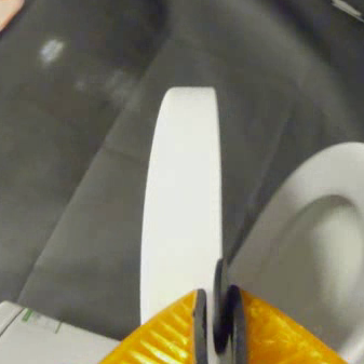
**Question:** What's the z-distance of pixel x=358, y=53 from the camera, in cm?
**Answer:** around 80.7 cm

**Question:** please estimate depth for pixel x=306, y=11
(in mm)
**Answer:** around 789 mm

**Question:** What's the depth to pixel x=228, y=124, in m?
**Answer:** around 0.719 m

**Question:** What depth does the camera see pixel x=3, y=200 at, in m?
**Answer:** around 0.625 m

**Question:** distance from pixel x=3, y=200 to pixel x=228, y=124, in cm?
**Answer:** around 48.6 cm

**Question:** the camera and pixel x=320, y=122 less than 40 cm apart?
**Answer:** no

